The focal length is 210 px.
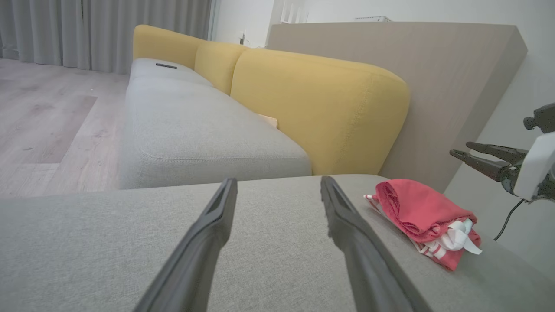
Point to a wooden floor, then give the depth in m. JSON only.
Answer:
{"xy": [43, 121], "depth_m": 1.149}

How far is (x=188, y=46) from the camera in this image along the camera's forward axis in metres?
2.307

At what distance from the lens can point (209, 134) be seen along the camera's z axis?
2.003 feet

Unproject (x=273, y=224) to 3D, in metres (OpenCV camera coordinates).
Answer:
(-0.006, 0.083, 0.302)

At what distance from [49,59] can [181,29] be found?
1.634 metres

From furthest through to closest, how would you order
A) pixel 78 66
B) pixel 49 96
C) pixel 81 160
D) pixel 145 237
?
1. pixel 78 66
2. pixel 49 96
3. pixel 81 160
4. pixel 145 237

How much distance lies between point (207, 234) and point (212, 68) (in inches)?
80.29

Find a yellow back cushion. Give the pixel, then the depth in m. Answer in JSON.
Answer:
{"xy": [321, 112], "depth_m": 0.791}

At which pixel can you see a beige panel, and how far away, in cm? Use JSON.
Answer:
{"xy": [434, 65], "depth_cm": 73.8}

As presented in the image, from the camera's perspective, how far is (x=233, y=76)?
1499mm

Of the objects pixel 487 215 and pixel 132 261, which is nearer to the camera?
pixel 132 261

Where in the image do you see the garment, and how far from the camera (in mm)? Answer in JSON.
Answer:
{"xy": [416, 207], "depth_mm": 359}

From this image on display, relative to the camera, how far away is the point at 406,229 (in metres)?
0.338

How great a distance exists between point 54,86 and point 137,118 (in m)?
1.918

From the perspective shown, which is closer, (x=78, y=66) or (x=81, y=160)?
(x=81, y=160)

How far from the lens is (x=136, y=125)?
60.8 cm

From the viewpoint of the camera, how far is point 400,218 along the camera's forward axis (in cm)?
34.5

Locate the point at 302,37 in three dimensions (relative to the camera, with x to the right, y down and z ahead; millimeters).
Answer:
(163, -818, 1338)

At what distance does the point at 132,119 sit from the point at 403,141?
978mm

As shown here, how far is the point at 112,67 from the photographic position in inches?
108.13

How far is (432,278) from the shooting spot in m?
0.280
